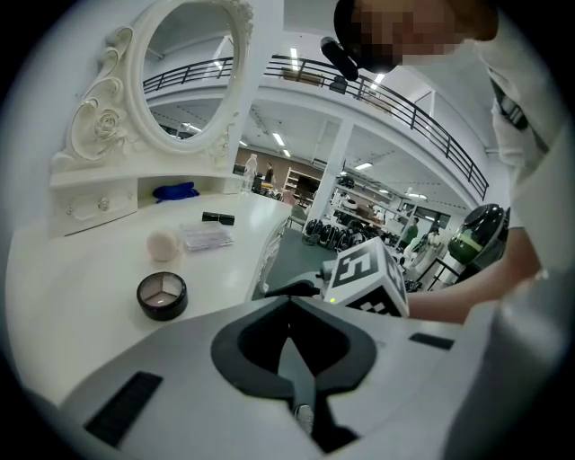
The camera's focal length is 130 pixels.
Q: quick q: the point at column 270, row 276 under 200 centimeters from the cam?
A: yep
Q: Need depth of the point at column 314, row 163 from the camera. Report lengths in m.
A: 4.598 meters, roughly.
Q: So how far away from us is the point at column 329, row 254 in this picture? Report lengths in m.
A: 2.266 meters.
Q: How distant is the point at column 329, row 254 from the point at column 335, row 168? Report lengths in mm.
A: Around 1633 millimeters, point to point.
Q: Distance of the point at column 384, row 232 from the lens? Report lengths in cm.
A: The depth is 285.1 centimeters.
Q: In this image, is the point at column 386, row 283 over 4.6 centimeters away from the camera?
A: yep
